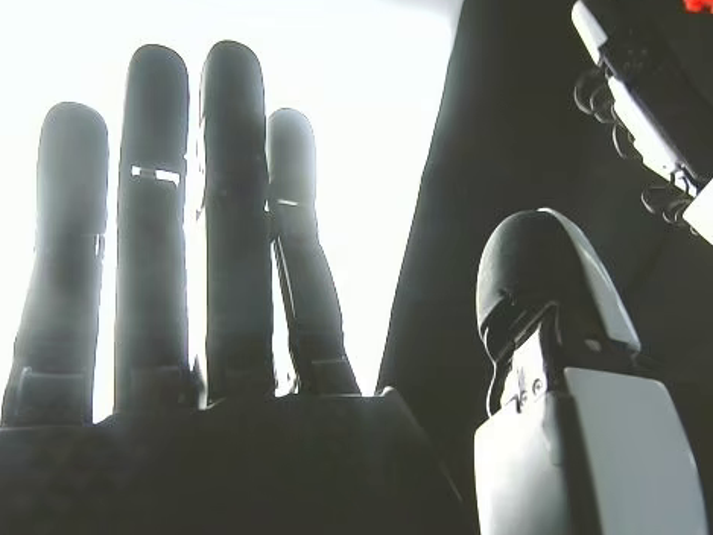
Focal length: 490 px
Operator: What is the depth value of the spot at pixel x=500, y=3? Use mm. Number only.
Robot: 492
Operator: What is the depth value of the spot at pixel x=475, y=22? Use mm. Number only.
Robot: 489
Operator: What is the depth value of the spot at pixel x=446, y=104? Use mm. Number only.
Robot: 502
Operator: What is the depth value of the spot at pixel x=470, y=140? Use mm. Number only.
Robot: 518
Operator: What is the depth value of the spot at pixel x=482, y=29? Use mm. Number only.
Robot: 493
Operator: Find the distance between the spot at pixel x=446, y=104 and the spot at pixel x=500, y=3. Use mm. Number only.
Robot: 104
